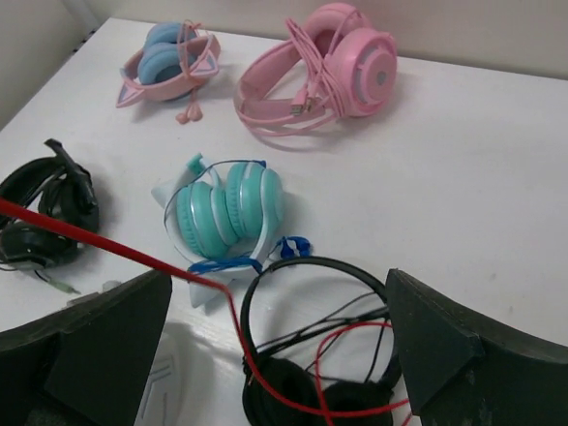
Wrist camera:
(1) As seen from the wrist camera, should the headphones seen at (350, 57) be pushed left or right so that it lines up with the gripper? Return JSON.
Solution: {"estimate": "left"}
(2) Looking at the image, is the black headset seen at (21, 246) to the left or to the right of the gripper's fingertips? Return JSON.
Solution: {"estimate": "left"}
(3) For the headphones seen at (350, 57) to reach the black headset seen at (21, 246), which vertical direction in the image does it need to move? Return JSON.
Solution: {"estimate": "down"}
